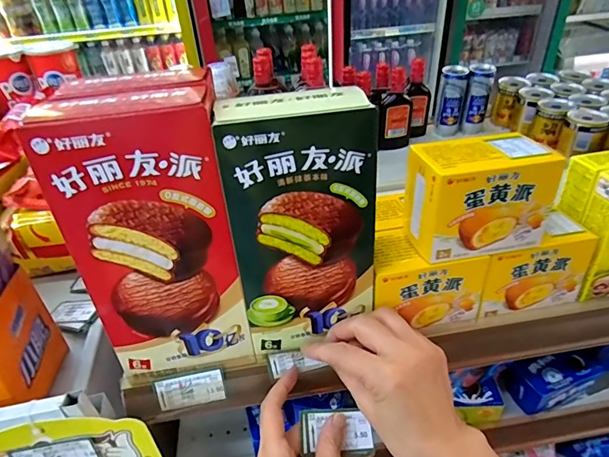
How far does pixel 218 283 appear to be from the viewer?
13.10 inches

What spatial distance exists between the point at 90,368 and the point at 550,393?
52.3 cm

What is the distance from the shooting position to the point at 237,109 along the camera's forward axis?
0.942 ft

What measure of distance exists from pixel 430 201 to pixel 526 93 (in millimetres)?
628

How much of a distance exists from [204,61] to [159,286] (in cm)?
174.4

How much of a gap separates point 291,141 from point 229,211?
7.0cm

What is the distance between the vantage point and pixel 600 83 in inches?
32.95

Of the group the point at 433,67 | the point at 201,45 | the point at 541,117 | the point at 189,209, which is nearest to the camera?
the point at 189,209

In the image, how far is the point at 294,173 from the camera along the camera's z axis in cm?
29.0

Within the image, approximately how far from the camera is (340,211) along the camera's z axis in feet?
1.024

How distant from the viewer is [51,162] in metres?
0.263

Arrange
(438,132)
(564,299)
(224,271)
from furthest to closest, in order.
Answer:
(438,132) → (564,299) → (224,271)

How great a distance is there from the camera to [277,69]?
81.11 inches

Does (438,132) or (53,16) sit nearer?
(438,132)

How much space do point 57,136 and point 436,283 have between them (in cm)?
31.6

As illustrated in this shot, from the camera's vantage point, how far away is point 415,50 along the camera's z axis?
2.294m

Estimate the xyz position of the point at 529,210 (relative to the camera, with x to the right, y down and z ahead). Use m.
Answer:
(0.189, -0.015, 0.348)

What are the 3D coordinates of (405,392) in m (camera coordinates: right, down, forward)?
(0.073, 0.118, 0.299)

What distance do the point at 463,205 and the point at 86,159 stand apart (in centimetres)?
27.7

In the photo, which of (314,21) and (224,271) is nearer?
(224,271)

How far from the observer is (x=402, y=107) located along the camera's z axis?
2.617 feet

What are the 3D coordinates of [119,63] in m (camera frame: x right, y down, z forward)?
(-0.851, -0.758, 1.902)
